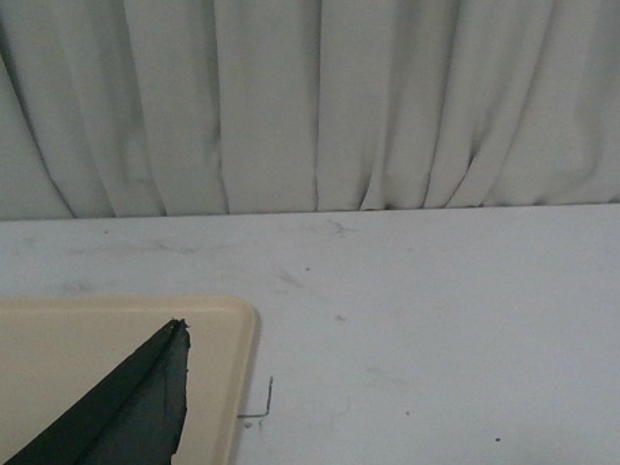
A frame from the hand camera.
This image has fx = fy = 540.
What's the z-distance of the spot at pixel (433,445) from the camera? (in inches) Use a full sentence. The spot at pixel (433,445) appears at a camera distance of 14.5 in.
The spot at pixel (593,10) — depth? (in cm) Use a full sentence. From the viewpoint of this photo, the spot at pixel (593,10) is 46.4 cm away.
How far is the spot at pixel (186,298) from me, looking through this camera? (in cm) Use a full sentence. The spot at pixel (186,298) lies at roughly 49.4 cm from the camera.
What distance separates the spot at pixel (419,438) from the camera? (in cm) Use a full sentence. Seen from the camera, the spot at pixel (419,438) lies at a depth of 37.2 cm.
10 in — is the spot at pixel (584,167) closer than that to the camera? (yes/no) no
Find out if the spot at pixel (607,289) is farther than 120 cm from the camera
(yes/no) no
